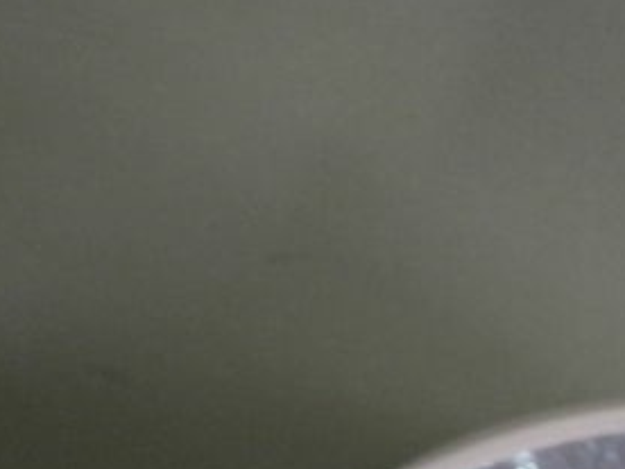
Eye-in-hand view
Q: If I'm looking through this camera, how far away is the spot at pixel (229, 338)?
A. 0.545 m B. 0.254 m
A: B
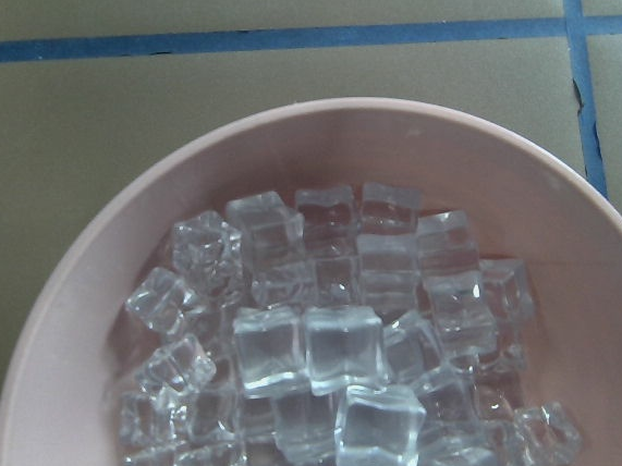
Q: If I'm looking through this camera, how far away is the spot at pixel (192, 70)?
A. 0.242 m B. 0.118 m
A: A
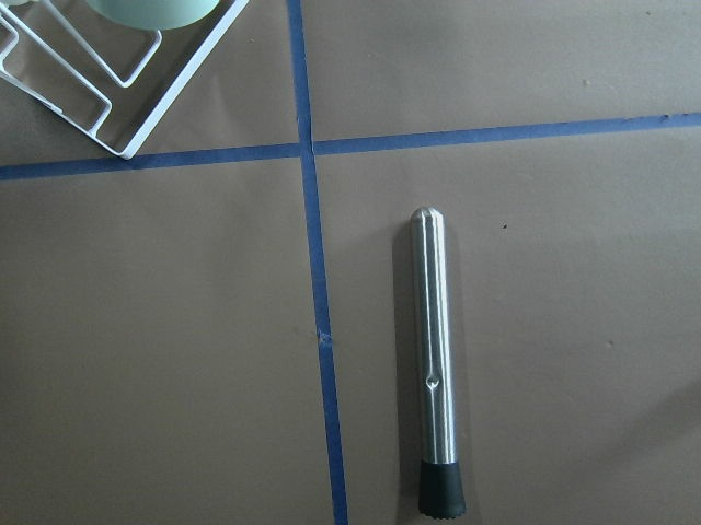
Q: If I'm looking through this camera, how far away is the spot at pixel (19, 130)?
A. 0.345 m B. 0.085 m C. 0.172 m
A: A
